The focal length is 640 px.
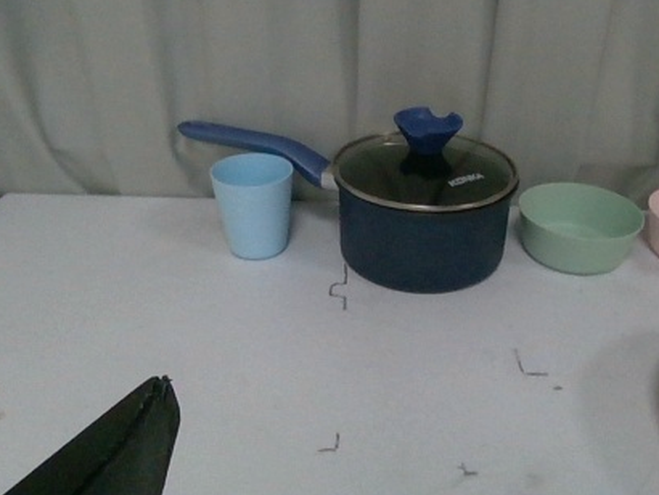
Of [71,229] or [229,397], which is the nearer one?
[229,397]

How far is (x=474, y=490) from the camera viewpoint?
39.3cm

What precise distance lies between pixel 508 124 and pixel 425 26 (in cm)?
13.1

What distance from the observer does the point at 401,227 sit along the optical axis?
21.12 inches

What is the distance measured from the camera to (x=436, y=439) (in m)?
0.431

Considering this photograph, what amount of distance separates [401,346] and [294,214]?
24.4 centimetres

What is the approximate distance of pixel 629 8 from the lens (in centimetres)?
57.3

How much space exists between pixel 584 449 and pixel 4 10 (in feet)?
2.023

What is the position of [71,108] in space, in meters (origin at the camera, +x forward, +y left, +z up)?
(0.665, 0.261, 0.141)

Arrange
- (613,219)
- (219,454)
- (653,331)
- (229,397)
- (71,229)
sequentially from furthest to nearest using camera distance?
(71,229), (613,219), (653,331), (229,397), (219,454)

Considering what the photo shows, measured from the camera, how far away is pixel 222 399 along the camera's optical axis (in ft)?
1.538

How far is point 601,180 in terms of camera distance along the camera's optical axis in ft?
2.227

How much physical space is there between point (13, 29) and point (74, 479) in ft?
2.117

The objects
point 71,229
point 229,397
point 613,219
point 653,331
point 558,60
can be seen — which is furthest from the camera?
point 71,229

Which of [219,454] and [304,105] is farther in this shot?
[304,105]

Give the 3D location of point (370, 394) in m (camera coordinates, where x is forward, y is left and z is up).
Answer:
(0.469, -0.031, -0.108)

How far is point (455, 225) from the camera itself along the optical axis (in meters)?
0.531

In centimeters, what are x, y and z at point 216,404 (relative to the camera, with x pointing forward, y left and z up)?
(46.6, 8.1, -11.3)

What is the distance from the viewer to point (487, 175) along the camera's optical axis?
1.826ft

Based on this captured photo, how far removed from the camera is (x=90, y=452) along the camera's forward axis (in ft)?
0.268

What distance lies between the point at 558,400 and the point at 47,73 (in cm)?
55.8

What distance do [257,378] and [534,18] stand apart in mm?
399

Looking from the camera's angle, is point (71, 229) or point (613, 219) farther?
point (71, 229)
